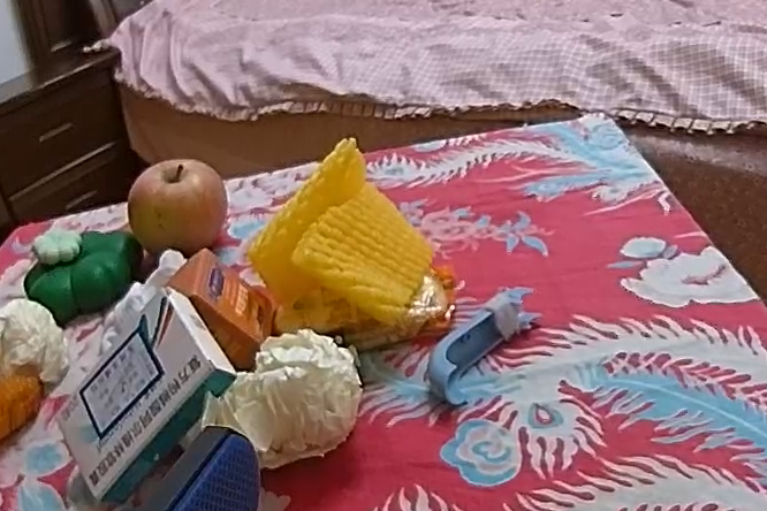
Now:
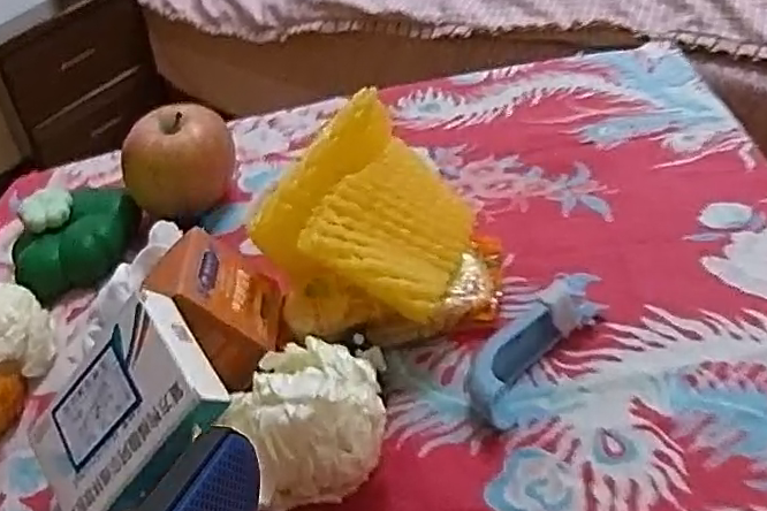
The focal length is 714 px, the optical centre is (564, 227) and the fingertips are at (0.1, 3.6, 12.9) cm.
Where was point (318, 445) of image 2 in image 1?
[308, 404]
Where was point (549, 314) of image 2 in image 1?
[493, 318]
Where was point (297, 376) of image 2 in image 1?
[293, 349]
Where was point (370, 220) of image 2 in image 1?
[349, 243]
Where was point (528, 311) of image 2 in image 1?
[475, 318]
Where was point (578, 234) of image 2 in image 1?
[520, 266]
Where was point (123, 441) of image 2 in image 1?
[145, 408]
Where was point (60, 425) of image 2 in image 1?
[87, 401]
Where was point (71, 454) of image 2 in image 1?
[96, 424]
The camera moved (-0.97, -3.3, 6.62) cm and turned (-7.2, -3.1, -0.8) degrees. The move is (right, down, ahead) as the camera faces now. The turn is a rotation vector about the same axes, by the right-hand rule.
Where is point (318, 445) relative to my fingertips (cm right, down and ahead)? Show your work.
Same point in image 1: (308, 404)
Lens distortion: large, but it has little effect on this depth
Without the rotation = (308, 404) rotated by (7.2, 3.1, 0.8) degrees = (354, 306)
Parallax in y = 306 - 445 = -139 px
Pixels from centre = 306 - 227 = 79 px
Depth = (focal length * move down - pixels from centre * move ahead) / parallax = (714 * (-3.3) - 79 * 6.62) / (-139) = (-2356.2 - 522.98) / (-139) = -2879.18 / (-139) = 20.7 cm
Right of the camera ≈ -7.7 cm
Down from the camera ≈ 6.8 cm
Offset = (right, down, depth) - fingertips = (-7.7, 6.8, 20.7) - (0.1, 3.6, 12.9) = (-7.8, 3.2, 7.8) cm
Between the fingers? no
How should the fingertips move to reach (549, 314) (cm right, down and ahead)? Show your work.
Same point in image 1: (493, 318)
Lens distortion: small
Without the rotation = (493, 318) rotated by (7.2, 3.1, 0.8) degrees = (532, 227)
Parallax in y = 227 - 314 = -87 px
Pixels from centre = 227 - 227 = 0 px
Depth = (focal length * move down - pixels from centre * move ahead) / parallax = (714 * (-3.3) - 0 * 6.62) / (-87) = (-2356.2 - 0) / (-87) = -2356.2 / (-87) = 27.1 cm
Right of the camera = (x - centre x) * depth / focal length = (549 - 564) * 27.1 / 714 = -0.6 cm
Down from the camera = (y - centre y) * depth / focal length = (314 - 227) * 27.1 / 714 = 3.3 cm
Offset = (right, down, depth) - fingertips = (-0.6, 3.3, 27.1) - (0.1, 3.6, 12.9) = (-0.7, -0.3, 14.2) cm
Between the fingers? no
